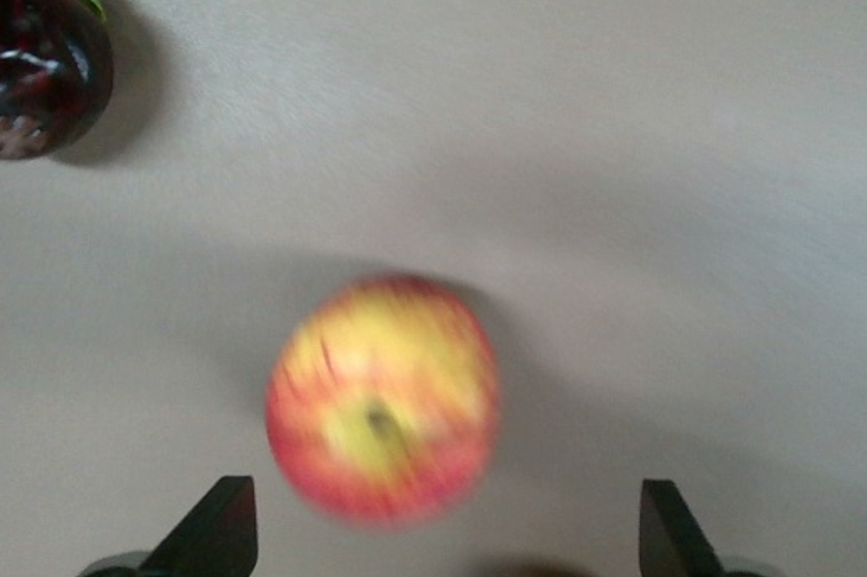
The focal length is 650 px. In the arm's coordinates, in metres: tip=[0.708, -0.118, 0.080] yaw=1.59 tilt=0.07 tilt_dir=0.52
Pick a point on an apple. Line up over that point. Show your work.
Apple: at (386, 397)
Going straight down, the gripper lands at: (449, 476)
Gap right in the image ≈ -0.017 m
Gap up in the image ≈ 0.024 m
Image right, in the arm's axes = (cos(yaw), sin(yaw)) = (cos(1.59), sin(1.59)) = (-0.019, 1.000)
Image up, in the arm's axes = (-sin(yaw), cos(yaw)) = (-1.000, -0.019)
Move = gap right × image right + gap up × image up = -0.017 × (-0.019, 1.000) + 0.024 × (-1.000, -0.019) = (-0.024, -0.017) m
Goal = tip + move = (0.708, -0.118) + (-0.024, -0.017) = (0.684, -0.135) m
Length of the move = √((-0.024)² + (-0.017)²) = 0.029 m
Lined up before moving (within 0.02 m)? 0.029 ≥ 0.02, so no
